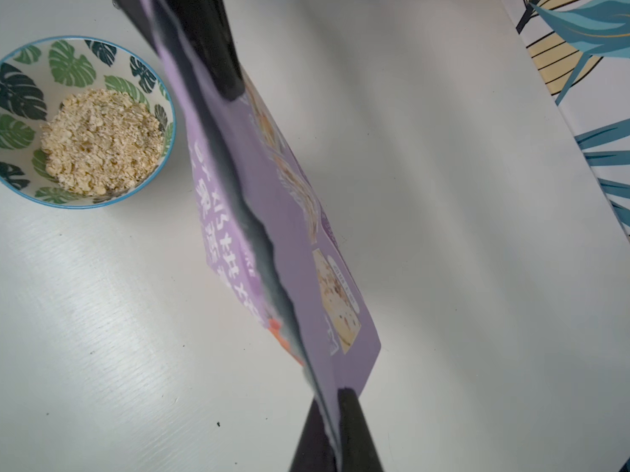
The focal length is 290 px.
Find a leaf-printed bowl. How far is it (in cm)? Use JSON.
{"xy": [53, 68], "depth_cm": 21.5}
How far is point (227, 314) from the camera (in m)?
0.264
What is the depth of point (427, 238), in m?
0.324
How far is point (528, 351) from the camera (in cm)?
34.0
